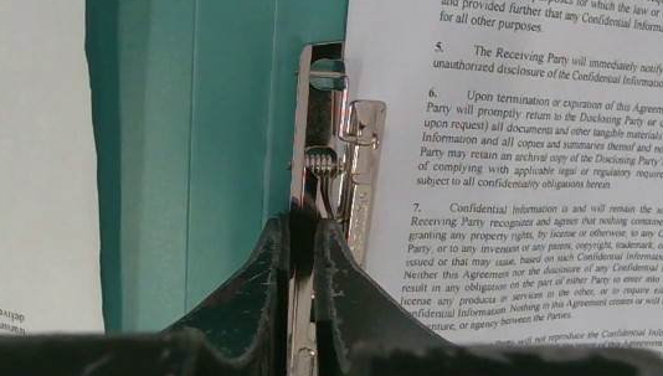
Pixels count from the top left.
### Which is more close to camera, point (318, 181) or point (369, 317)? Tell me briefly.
Point (369, 317), I think.

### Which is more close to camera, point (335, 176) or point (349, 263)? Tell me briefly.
Point (349, 263), I think.

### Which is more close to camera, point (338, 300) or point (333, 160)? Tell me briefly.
Point (338, 300), I think.

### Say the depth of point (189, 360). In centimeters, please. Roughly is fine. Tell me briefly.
3cm.

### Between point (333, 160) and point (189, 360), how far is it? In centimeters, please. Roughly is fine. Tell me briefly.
Roughly 12cm in a straight line.

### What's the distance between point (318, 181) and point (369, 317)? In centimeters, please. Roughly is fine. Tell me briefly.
They're about 8cm apart.

